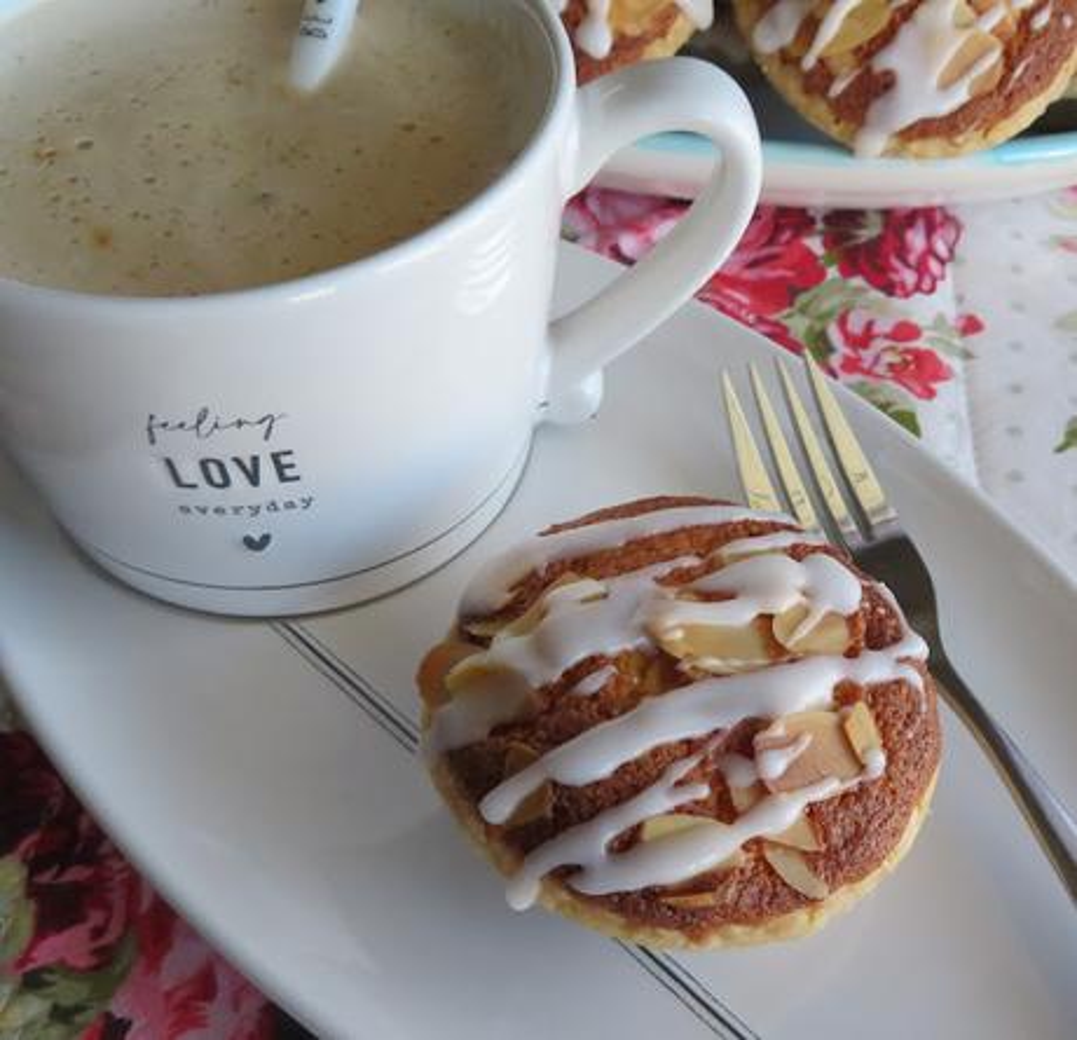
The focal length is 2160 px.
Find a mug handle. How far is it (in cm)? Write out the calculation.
Position in the image: (684, 247)
Edges: (577, 420), (703, 64)
Size in pixels = √((703 - 577)² + (420 - 64)²) = 378 px
Real size ≈ 5.6 cm
Distance = focal length · real size / size in pixels = 2160 · 5.6 / 378 = 32.0 cm
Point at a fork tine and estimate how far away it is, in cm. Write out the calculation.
Position in the image: (818, 464)
Edges: (778, 361), (848, 542)
Size in pixels = √((848 - 778)² + (542 - 361)²) = 194 px
Real size ≈ 3.0 cm
Distance = focal length · real size / size in pixels = 2160 · 3.0 / 194 = 33.4 cm
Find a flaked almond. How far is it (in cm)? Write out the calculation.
Position in the image: (523, 619)
Edges: (476, 635), (591, 579)
Size in pixels = √((591 - 476)² + (635 - 579)²) = 128 px
Real size ≈ 1.8 cm
Distance = focal length · real size / size in pixels = 2160 · 1.8 / 128 = 30.4 cm
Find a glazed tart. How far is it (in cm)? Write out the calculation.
Position in the image: (682, 724)
Edges: (420, 678), (935, 767)
Size in pixels = √((935 - 420)² + (767 - 678)²) = 523 px
Real size ≈ 6.9 cm
Distance = focal length · real size / size in pixels = 2160 · 6.9 / 523 = 28.5 cm
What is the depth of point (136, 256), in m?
0.291
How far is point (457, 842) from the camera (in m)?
0.300
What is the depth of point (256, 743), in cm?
31.0
